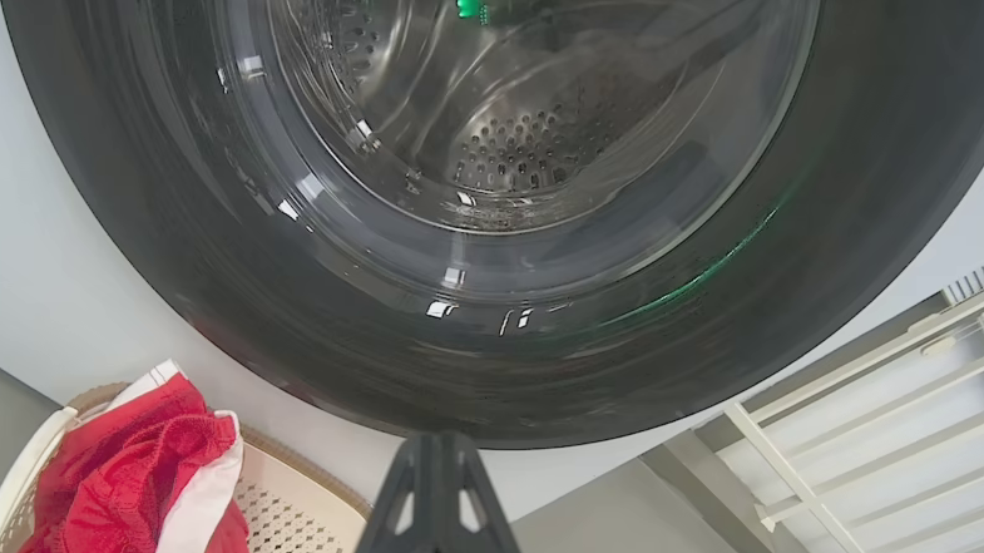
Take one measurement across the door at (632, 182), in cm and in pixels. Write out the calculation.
Real size ~ 45.7 cm
Edge pixels: (74, 182), (972, 182)
Size in the image = 972 - 74 = 898 px
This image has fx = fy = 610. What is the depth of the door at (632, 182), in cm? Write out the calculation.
Distance = focal length * real size / size in the image = 610 * 45.7 / 898 = 31.0 cm
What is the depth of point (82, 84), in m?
0.303
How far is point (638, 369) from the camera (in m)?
0.370
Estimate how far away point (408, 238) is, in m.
0.393
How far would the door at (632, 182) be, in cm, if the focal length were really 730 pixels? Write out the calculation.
Distance = focal length * real size / size in the image = 730 * 45.7 / 898 = 37.2 cm
